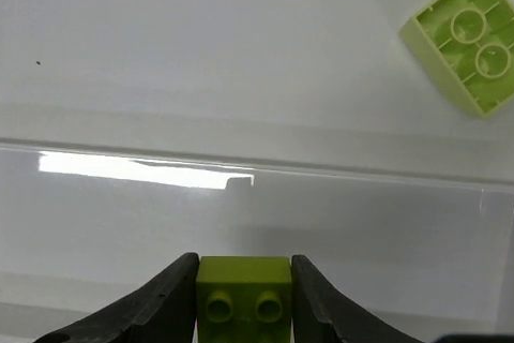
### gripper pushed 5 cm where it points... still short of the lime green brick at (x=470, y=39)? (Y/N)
Y

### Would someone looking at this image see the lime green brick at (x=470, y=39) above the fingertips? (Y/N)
Y

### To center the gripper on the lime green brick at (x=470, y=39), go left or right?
right

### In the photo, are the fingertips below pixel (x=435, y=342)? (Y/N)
N

